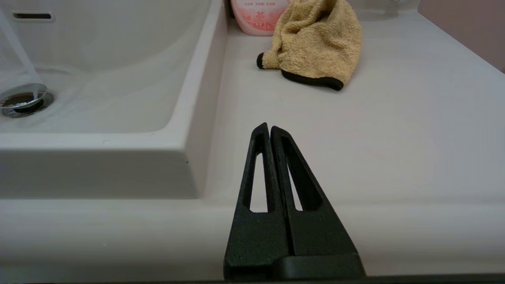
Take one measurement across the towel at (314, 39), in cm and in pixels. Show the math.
Actual span ≈ 11.7 cm
Edges: (274, 31), (360, 49)
Apparent span = √((360 − 274)² + (49 − 31)²) = 88 px
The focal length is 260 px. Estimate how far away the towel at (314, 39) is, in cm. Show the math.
Distance = focal length × actual span / apparent span = 260 × 11.7 / 88 = 34.6 cm
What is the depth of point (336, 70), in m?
0.308
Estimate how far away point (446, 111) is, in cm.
27.4
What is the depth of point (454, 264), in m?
0.174
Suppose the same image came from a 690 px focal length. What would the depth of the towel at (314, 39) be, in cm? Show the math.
Distance = focal length × actual span / apparent span = 690 × 11.7 / 88 = 91.7 cm
